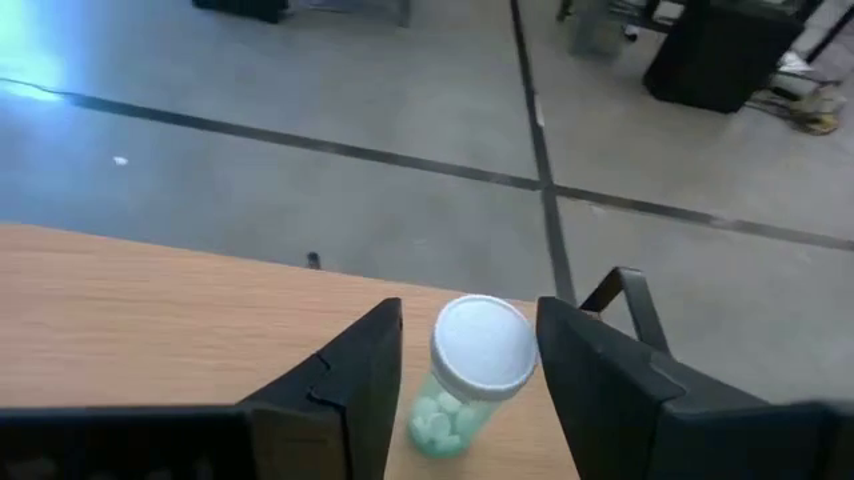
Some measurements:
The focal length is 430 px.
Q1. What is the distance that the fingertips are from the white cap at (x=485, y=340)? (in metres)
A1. 0.008

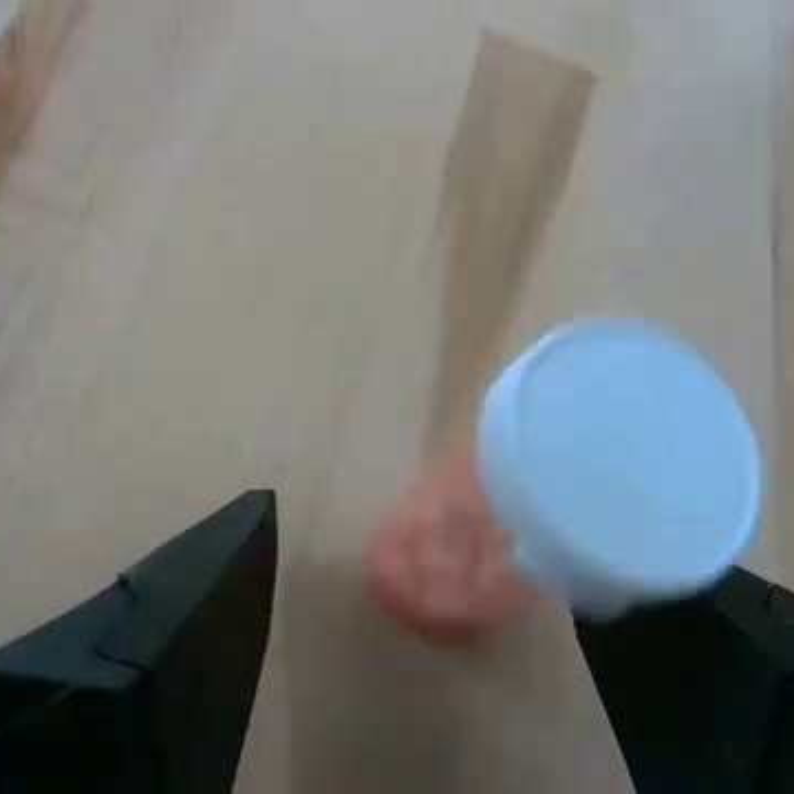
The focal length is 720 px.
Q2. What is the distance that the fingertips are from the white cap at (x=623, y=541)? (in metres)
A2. 0.052

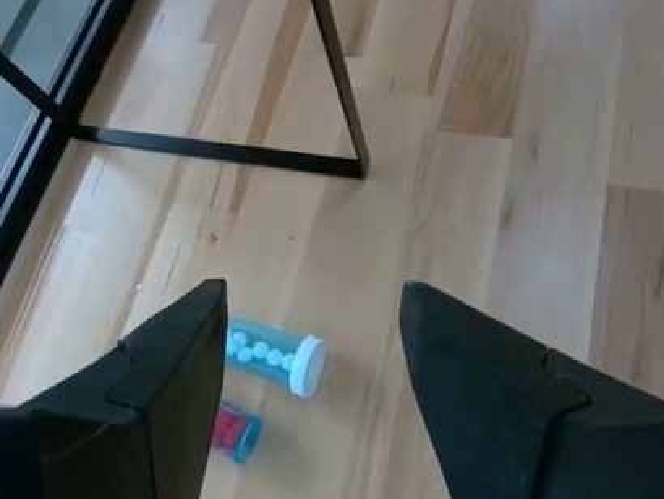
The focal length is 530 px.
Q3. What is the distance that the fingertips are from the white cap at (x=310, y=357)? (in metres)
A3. 0.123

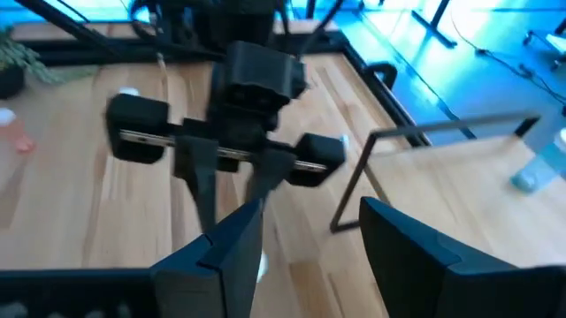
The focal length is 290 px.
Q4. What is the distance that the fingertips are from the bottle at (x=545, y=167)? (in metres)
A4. 0.256

